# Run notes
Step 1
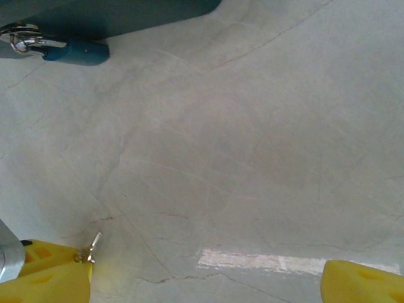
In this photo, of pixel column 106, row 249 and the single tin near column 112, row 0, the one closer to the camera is the single tin near column 112, row 0.
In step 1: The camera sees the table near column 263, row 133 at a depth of 14 centimetres.
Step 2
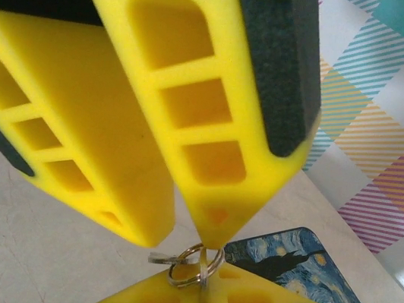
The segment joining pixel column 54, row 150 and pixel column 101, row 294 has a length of 26 centimetres.
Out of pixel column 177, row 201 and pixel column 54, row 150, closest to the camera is pixel column 54, row 150.
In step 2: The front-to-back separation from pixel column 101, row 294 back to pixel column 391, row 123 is 16 centimetres.
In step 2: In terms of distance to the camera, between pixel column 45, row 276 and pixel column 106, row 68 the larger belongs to pixel column 45, row 276.
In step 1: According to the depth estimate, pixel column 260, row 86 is 13 centimetres from the camera.
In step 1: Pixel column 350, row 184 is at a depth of 12 centimetres.
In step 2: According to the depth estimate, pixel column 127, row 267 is 30 centimetres from the camera.
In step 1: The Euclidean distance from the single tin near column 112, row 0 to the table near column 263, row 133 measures 8 centimetres.
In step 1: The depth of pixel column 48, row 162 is 22 centimetres.
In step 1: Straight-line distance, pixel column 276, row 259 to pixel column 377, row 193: 6 centimetres.
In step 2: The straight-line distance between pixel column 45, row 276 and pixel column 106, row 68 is 27 centimetres.
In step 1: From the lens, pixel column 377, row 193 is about 12 centimetres away.
